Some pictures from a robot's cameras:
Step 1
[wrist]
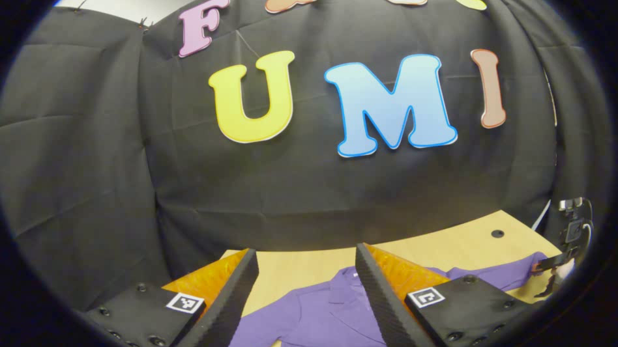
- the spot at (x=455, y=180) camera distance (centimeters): 60.4
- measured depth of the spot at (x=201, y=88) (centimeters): 73.9
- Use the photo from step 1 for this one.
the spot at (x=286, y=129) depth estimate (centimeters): 70.8
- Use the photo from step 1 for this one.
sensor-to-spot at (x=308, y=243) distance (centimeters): 76.2
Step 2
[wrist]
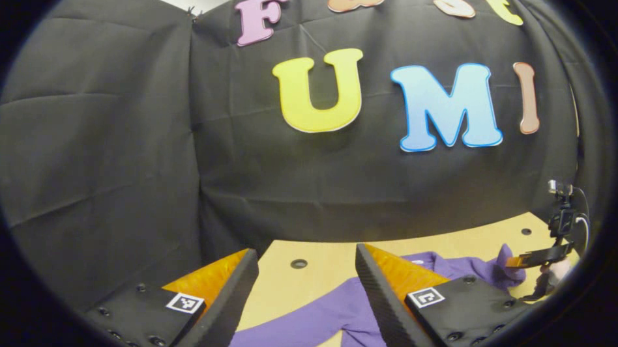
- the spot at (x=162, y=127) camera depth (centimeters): 79.5
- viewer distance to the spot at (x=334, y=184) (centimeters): 79.3
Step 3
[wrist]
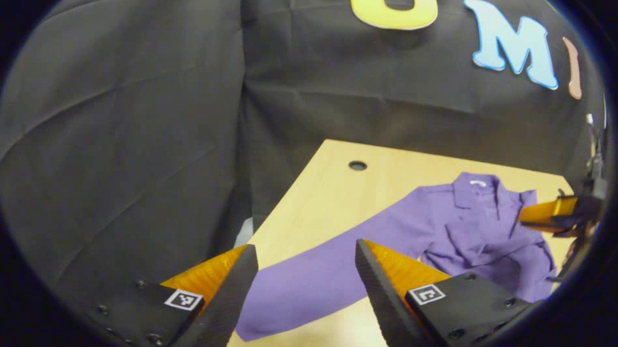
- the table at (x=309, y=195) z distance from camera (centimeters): 51.9
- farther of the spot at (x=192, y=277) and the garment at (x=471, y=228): garment at (x=471, y=228)
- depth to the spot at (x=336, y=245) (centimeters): 36.5
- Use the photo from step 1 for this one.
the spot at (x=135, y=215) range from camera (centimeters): 77.7
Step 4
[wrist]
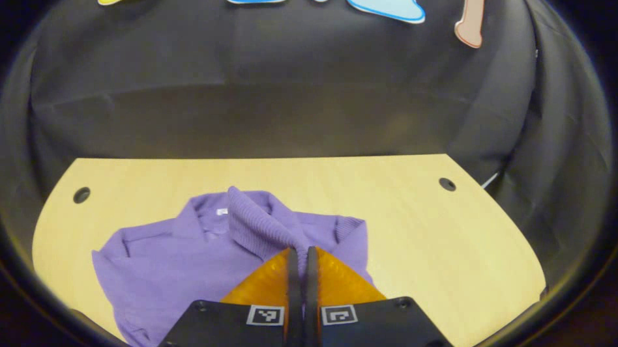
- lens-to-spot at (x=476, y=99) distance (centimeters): 44.9
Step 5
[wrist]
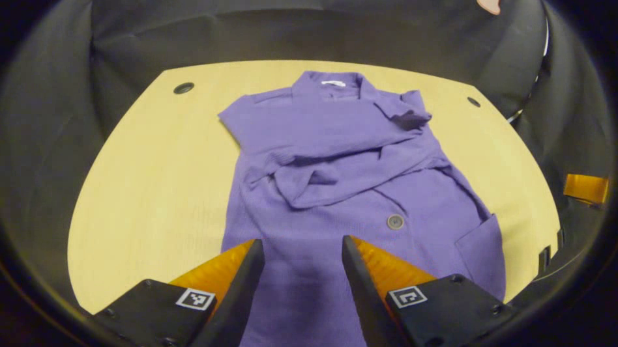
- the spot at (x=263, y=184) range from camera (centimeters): 26.1
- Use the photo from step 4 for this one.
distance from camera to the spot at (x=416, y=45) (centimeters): 32.8
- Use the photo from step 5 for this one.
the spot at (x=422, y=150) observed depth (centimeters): 30.2
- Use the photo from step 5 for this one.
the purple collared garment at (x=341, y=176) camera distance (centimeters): 27.3
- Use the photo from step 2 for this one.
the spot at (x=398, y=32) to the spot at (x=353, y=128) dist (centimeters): 49.9
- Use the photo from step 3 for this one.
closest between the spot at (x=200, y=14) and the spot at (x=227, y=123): spot at (x=200, y=14)
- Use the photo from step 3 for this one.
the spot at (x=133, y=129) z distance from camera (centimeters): 47.4
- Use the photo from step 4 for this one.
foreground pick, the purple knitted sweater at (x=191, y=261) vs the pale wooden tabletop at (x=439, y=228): purple knitted sweater
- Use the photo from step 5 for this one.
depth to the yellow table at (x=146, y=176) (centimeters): 27.3
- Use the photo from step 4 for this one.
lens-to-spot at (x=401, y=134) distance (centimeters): 49.8
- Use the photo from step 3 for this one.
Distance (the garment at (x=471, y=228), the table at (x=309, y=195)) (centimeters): 39.0
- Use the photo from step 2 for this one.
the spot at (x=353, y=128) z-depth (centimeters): 74.8
